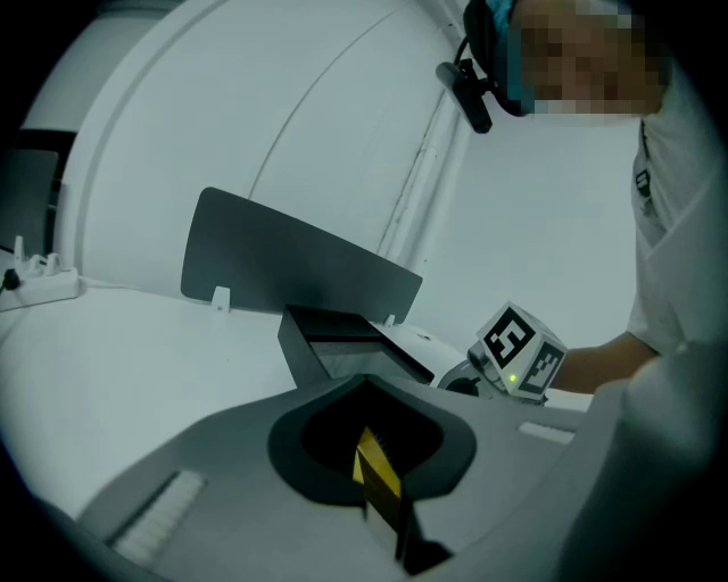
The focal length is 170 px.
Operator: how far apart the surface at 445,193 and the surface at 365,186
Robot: Roughly 46.6 cm.
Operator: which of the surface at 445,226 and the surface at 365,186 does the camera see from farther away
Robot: The surface at 445,226.
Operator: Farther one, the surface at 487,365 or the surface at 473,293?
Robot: The surface at 473,293.
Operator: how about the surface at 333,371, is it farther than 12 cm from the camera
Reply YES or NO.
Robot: YES.
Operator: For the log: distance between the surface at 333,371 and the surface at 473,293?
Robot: Roughly 80.1 cm.
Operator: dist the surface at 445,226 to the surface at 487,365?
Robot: Roughly 91.3 cm.
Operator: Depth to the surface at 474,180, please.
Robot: Roughly 79.6 cm.
